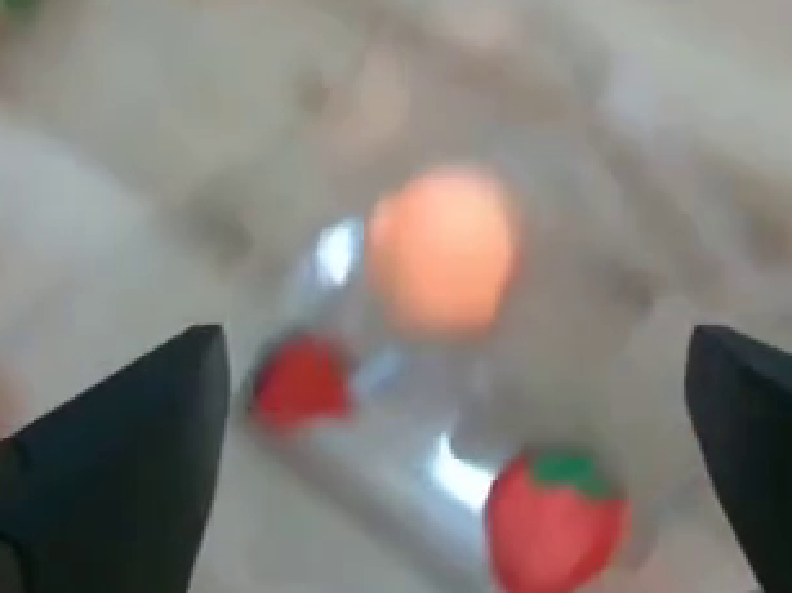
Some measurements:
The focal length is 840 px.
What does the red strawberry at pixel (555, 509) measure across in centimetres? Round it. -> Roughly 4 centimetres.
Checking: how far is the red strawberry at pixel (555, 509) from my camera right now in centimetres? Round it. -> Roughly 25 centimetres.
